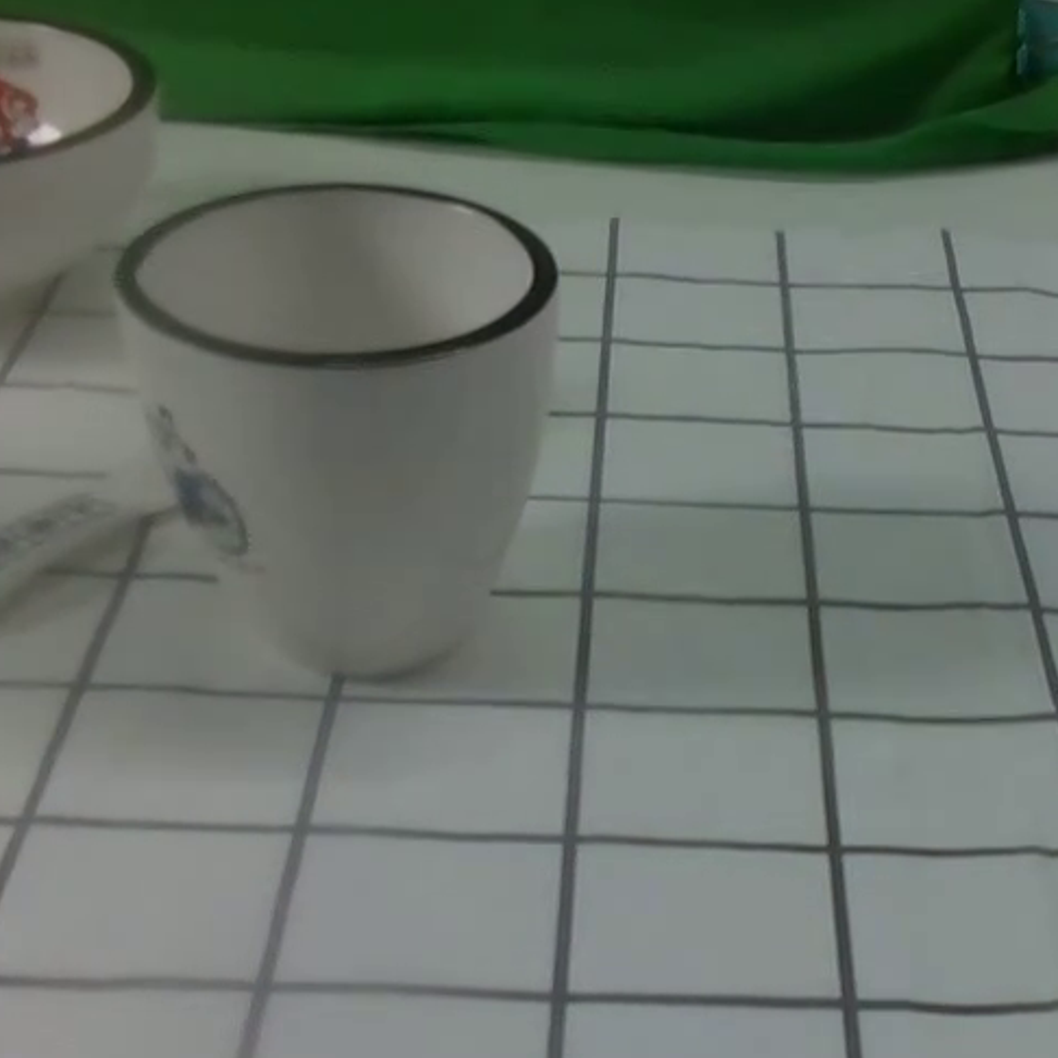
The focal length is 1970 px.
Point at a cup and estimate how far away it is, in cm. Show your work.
Pixel: (334, 305)
Edge pixels: (337, 186), (337, 673)
Size in pixels = 673 - 186 = 487 px
True size ≈ 9.7 cm
Depth = focal length * true size / size in pixels = 1970 * 9.7 / 487 = 39.2 cm
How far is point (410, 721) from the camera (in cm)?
38.6
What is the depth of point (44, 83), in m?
0.520
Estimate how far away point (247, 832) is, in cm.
35.7
